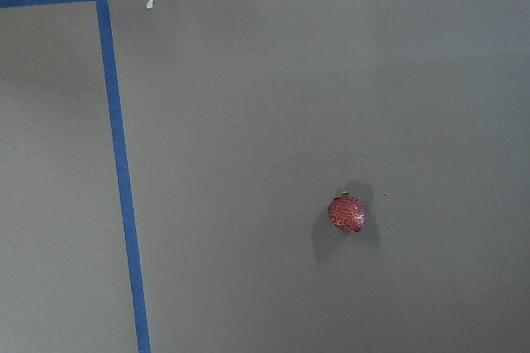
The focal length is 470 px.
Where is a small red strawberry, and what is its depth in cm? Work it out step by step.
Position in the image: (346, 210)
Endpoints: (330, 203), (363, 221)
Apparent size = sqrt((363 - 330)**2 + (221 - 203)**2) = 38 px
True size ~ 3.1 cm
Distance from the camera = focal length * true size / apparent size = 470 * 3.1 / 38 = 38.3 cm
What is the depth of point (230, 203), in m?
0.403
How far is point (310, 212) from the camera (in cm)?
41.1
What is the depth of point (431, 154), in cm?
42.2
